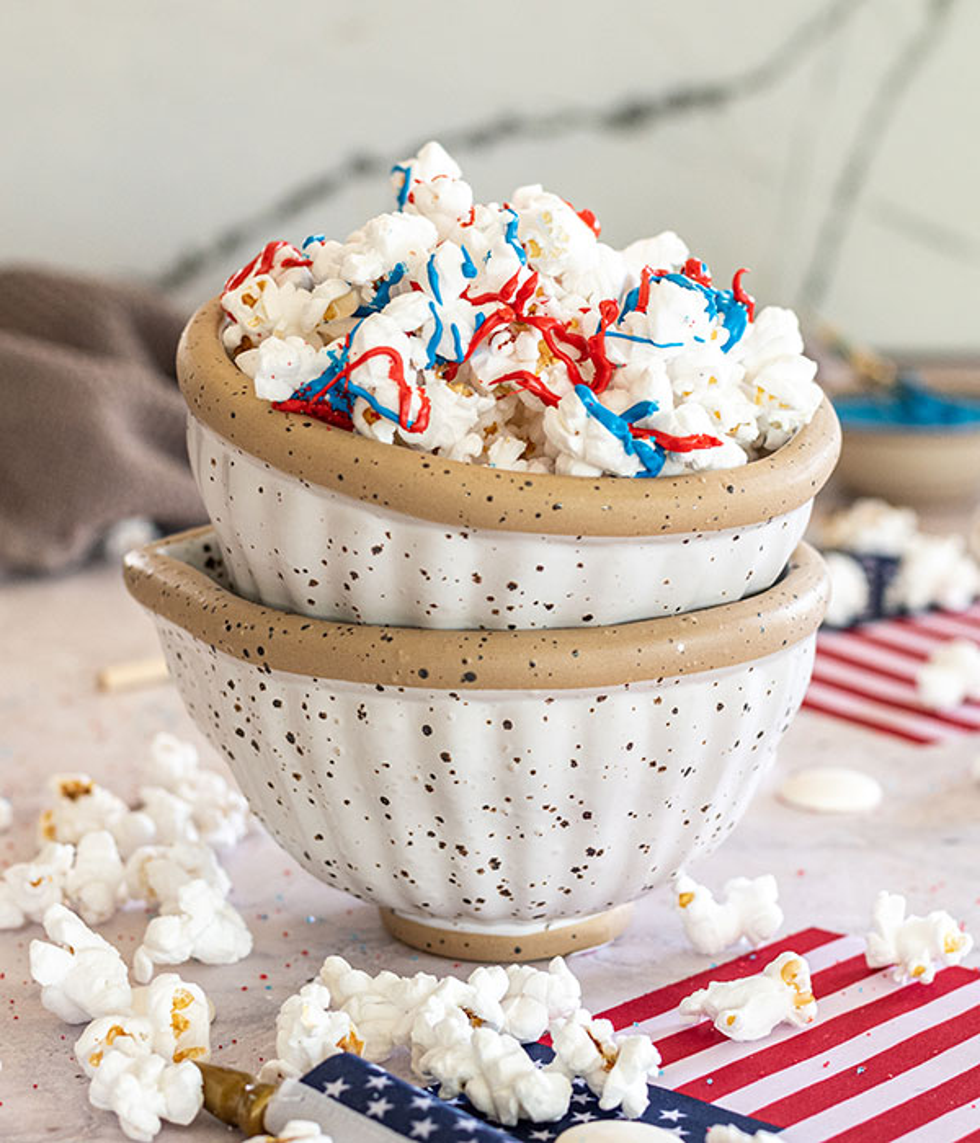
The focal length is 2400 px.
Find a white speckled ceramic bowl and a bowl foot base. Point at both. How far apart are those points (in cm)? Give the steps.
White speckled ceramic bowl: pixel (489, 745), depth ≈ 44.4 cm
Bowl foot base: pixel (505, 939), depth ≈ 48.6 cm
Offset in the image plane ≈ 4.3 cm
Depth offset = 48.6 - 44.4 = 4.2 cm
Distance = √(offset in the image plane² + depth offset²) = √(4.3² + 4.2²) = 6.0 cm
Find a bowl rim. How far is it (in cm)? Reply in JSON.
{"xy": [467, 649], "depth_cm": 43.8}
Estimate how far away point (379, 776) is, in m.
0.453
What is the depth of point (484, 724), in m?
0.442
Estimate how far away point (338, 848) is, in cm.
47.1
